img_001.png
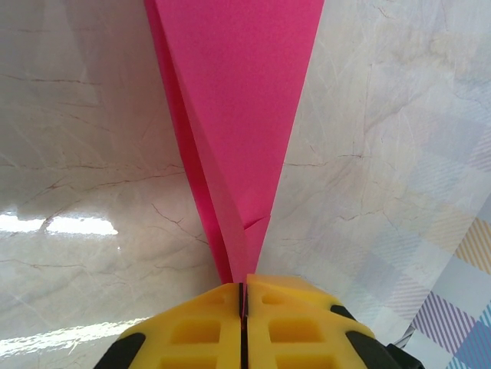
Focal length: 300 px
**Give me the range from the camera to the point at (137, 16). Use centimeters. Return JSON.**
{"value_cm": 8.7}

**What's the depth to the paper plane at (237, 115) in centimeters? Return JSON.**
{"value_cm": 12.3}

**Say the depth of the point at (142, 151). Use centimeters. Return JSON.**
{"value_cm": 10.5}

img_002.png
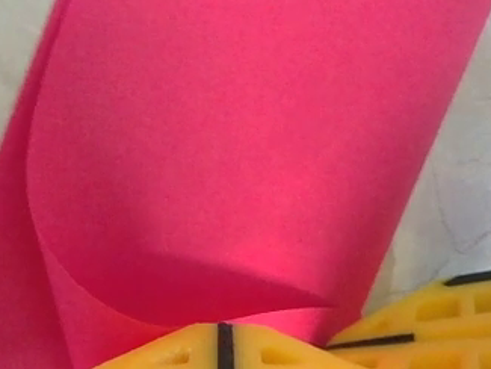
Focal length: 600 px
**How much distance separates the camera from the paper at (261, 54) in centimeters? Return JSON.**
{"value_cm": 10.3}

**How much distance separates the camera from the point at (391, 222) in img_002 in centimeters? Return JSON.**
{"value_cm": 14.4}

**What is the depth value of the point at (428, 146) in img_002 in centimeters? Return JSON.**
{"value_cm": 14.4}

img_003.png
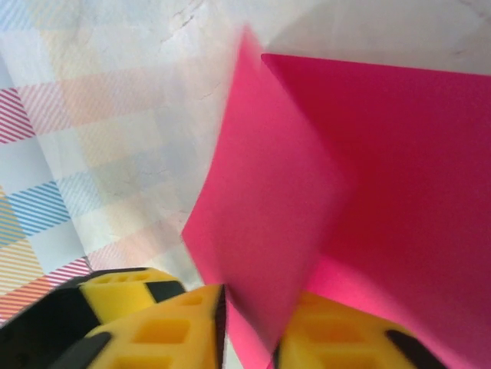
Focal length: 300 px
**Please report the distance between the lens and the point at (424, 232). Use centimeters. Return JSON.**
{"value_cm": 7.1}

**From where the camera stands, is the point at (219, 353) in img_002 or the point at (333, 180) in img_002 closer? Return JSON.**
{"value": "point at (219, 353) in img_002"}

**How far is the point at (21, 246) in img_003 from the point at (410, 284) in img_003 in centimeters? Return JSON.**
{"value_cm": 65.3}

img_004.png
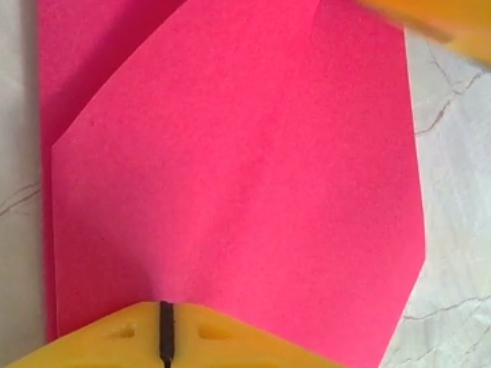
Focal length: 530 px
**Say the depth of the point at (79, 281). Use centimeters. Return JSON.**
{"value_cm": 8.3}

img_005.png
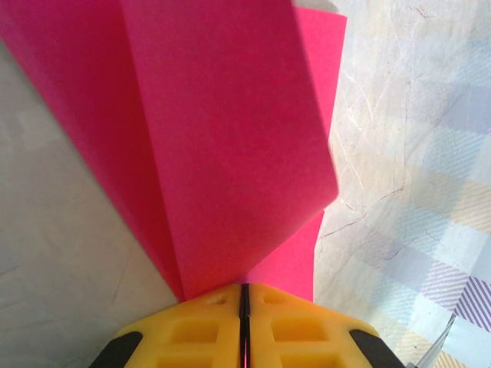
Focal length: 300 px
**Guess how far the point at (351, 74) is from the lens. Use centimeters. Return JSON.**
{"value_cm": 9.4}

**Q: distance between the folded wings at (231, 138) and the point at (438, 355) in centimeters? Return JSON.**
{"value_cm": 75.3}

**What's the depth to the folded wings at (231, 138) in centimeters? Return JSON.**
{"value_cm": 6.8}

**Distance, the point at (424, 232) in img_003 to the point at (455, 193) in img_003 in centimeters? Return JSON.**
{"value_cm": 1.2}

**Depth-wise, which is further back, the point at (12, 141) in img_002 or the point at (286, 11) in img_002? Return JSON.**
{"value": "point at (286, 11) in img_002"}

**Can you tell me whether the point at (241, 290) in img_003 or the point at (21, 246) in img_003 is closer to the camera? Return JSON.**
{"value": "point at (241, 290) in img_003"}

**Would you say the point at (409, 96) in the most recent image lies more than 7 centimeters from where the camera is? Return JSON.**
{"value": true}

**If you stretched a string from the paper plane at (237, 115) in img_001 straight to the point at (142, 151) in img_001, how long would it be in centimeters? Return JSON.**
{"value_cm": 4.1}

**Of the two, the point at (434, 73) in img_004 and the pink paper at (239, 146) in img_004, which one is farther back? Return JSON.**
{"value": "point at (434, 73) in img_004"}

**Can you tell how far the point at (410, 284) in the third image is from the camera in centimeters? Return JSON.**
{"value_cm": 7.8}

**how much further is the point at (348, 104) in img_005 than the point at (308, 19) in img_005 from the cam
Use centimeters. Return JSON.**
{"value_cm": 2.6}

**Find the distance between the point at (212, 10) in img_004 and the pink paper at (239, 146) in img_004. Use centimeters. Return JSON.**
{"value_cm": 2.6}

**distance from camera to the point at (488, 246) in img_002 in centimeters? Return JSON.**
{"value_cm": 18.1}

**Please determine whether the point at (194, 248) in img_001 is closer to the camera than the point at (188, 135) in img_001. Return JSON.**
{"value": false}

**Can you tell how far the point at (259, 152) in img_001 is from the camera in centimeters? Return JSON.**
{"value_cm": 13.8}

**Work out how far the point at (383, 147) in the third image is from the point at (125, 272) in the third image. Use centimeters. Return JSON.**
{"value_cm": 17.6}

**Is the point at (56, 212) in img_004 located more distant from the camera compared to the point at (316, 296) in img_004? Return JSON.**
{"value": false}

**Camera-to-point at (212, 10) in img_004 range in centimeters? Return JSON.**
{"value_cm": 9.2}

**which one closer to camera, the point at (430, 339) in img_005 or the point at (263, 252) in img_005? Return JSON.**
{"value": "point at (263, 252) in img_005"}

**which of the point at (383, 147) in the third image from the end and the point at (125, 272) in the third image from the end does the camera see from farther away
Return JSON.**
{"value": "point at (125, 272) in the third image from the end"}

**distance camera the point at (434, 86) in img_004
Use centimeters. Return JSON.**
{"value_cm": 15.4}

